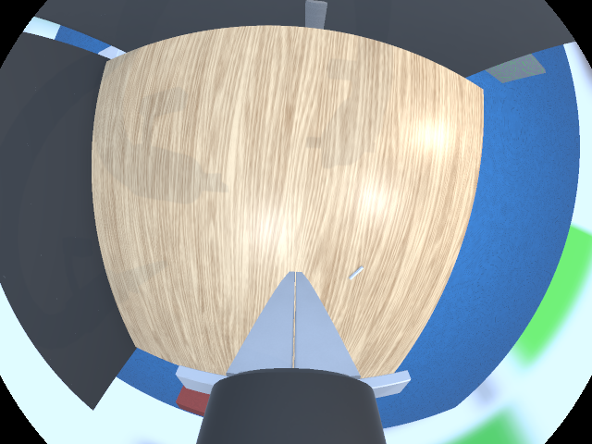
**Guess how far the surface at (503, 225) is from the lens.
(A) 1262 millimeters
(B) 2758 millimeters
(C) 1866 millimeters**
(A) 1262 millimeters

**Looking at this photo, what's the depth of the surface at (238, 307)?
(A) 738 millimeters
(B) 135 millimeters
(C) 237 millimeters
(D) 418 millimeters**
(D) 418 millimeters

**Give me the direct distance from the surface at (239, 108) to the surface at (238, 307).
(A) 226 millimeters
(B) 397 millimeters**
(B) 397 millimeters

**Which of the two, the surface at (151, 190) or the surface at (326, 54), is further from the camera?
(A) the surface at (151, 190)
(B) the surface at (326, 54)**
(A) the surface at (151, 190)

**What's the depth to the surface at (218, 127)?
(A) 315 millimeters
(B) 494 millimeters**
(A) 315 millimeters

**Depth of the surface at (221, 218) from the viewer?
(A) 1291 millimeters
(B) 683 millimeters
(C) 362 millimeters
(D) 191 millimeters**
(C) 362 millimeters

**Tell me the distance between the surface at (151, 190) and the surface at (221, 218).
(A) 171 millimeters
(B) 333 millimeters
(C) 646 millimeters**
(A) 171 millimeters

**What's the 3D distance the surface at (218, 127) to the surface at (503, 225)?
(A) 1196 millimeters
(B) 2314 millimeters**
(B) 2314 millimeters

